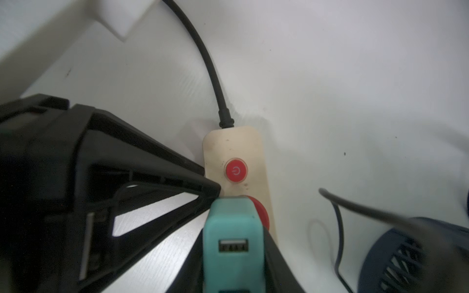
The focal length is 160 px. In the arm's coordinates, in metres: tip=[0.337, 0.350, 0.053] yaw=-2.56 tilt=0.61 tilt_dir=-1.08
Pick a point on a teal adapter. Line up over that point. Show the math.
Teal adapter: pixel (232, 225)
Spot straight below the gripper: (233, 237)
Gap right in the picture ≈ -0.002 m
Gap up in the picture ≈ 0.013 m
Picture right, in the arm's axes = (cos(yaw), sin(yaw)) = (cos(-2.56), sin(-2.56)) = (-0.836, -0.549)
Picture up, in the arm's axes = (-sin(yaw), cos(yaw)) = (0.549, -0.836)
Move = gap right × picture right + gap up × picture up = -0.002 × (-0.836, -0.549) + 0.013 × (0.549, -0.836) = (0.009, -0.010) m
New position = tip + move = (0.337, 0.350) + (0.009, -0.010) = (0.346, 0.340) m
Distance to move = √(0.009² + (-0.010)²) = 0.013 m
Lined up already (within 0.02 m)? 0.013 < 0.02, so yes
